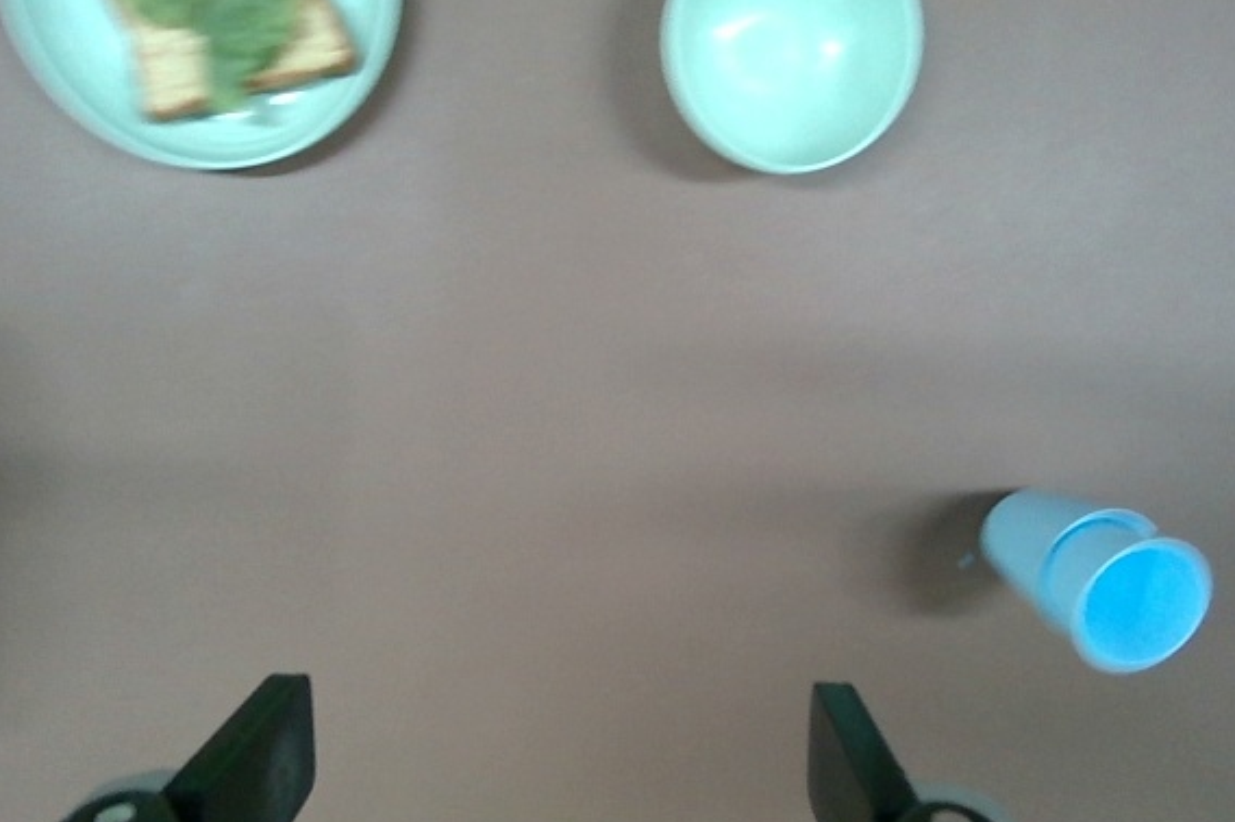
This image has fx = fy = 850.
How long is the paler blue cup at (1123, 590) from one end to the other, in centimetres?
I make the paler blue cup at (1123, 590) about 12.3 cm.
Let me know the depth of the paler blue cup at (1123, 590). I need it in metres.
Estimated at 0.482 m.
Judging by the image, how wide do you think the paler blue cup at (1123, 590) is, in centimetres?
Just about 7.9 cm.
